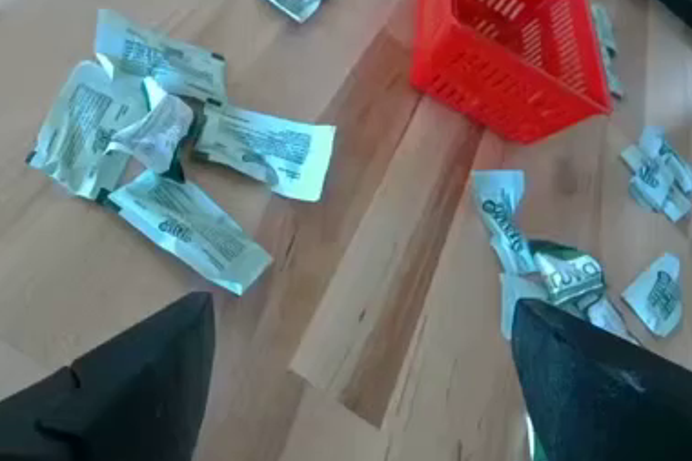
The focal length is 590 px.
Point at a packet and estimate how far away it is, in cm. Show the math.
Position in the image: (166, 208)
Edge pixels: (133, 181), (256, 278)
Apparent span = sqrt((256 - 133)^2 + (278 - 181)^2) = 157 px
Actual span: about 6.1 cm
Distance = focal length * actual span / apparent span = 590 * 6.1 / 157 = 22.9 cm
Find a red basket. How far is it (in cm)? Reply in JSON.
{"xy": [507, 64], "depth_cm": 31.6}
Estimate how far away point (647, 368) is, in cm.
7.7
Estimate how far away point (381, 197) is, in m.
0.29
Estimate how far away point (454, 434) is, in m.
0.25
